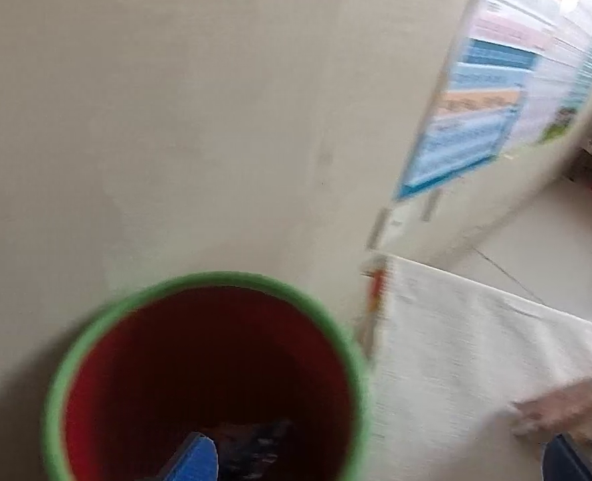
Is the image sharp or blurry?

blurry

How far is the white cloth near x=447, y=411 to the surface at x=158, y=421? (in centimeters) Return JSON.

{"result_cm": 30.0}

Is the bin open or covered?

open

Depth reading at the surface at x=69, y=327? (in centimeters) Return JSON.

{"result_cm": 30.8}

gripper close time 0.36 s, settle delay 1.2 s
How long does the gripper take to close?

0.36 s

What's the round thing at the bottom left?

red bin with a green rim

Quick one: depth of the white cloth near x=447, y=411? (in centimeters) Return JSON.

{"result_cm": 30.8}

